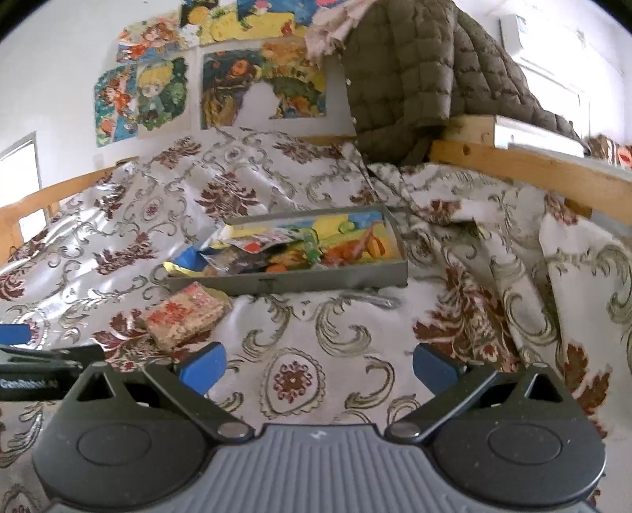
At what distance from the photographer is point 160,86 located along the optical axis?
949 millimetres

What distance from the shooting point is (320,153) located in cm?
86.9

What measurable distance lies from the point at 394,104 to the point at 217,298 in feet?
2.453

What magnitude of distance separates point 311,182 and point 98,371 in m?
0.702

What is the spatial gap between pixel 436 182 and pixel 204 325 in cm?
50.8

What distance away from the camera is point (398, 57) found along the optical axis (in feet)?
2.114

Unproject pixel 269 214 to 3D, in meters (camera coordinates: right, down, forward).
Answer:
(-0.106, -0.128, 0.608)

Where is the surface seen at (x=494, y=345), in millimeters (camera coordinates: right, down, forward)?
(158, 64, 225)

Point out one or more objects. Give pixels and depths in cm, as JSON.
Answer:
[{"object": "packet", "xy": [184, 315], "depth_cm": 32.3}]

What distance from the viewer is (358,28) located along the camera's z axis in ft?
2.290

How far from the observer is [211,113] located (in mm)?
1048

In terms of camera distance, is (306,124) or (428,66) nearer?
(428,66)

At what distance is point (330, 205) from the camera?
67.7 cm

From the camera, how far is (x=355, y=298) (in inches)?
14.18

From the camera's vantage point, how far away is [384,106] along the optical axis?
770 mm

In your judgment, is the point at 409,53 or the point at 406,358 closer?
the point at 406,358

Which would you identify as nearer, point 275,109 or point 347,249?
point 347,249

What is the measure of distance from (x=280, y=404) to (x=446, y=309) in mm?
213
